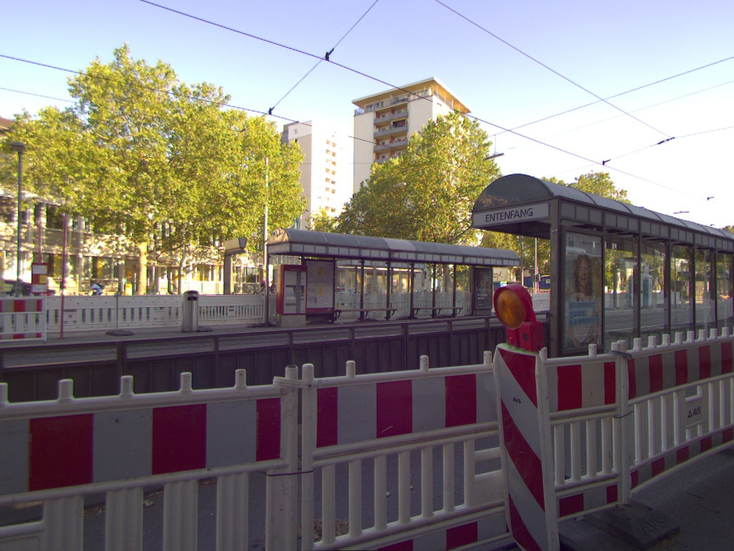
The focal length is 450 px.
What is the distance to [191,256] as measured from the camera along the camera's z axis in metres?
47.3

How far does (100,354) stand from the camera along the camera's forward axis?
9.03 metres

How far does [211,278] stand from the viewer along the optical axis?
5005cm

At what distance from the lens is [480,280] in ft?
71.0

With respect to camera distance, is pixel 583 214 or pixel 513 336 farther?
pixel 583 214

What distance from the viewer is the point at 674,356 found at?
3447mm

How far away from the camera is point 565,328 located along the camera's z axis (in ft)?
23.0

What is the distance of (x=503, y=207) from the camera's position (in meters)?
7.51

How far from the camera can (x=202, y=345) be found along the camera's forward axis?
1044cm

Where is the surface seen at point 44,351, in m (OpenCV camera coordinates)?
(-6.66, 1.51, 9.20)

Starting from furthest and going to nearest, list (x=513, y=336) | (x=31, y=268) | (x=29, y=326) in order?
(x=31, y=268), (x=29, y=326), (x=513, y=336)

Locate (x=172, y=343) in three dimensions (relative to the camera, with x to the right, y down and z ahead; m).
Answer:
(-4.64, 1.56, 10.66)

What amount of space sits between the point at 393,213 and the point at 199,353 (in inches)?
1719

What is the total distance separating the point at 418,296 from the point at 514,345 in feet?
43.7

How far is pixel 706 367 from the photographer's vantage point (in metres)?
3.75

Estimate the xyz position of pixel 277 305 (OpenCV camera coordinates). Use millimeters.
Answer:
(-2928, 942, 14675)

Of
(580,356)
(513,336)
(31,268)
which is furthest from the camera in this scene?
(31,268)

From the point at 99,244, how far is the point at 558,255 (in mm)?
40943

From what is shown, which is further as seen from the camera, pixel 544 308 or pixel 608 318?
pixel 608 318

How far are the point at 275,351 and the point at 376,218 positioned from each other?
4188 centimetres

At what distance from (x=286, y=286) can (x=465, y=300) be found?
10.0 metres

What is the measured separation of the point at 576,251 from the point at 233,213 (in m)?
29.3

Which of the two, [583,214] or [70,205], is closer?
[583,214]
